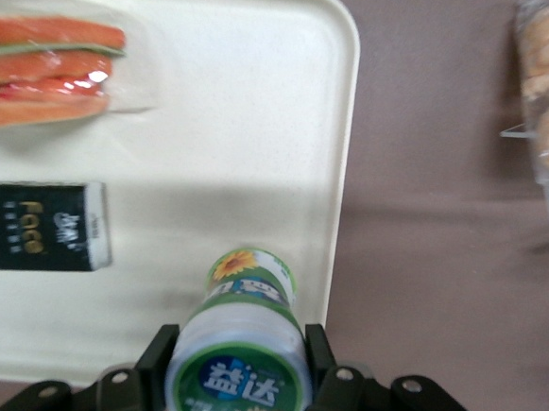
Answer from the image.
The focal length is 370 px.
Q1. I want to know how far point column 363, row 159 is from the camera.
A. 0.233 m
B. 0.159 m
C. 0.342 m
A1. A

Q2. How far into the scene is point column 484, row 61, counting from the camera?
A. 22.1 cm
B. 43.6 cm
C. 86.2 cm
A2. A

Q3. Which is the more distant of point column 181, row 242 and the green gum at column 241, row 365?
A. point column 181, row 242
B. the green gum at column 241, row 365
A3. A

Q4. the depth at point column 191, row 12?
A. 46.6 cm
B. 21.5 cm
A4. B

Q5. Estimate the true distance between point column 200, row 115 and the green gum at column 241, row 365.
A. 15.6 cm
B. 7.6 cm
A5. A

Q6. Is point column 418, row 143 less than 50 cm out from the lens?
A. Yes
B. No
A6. A

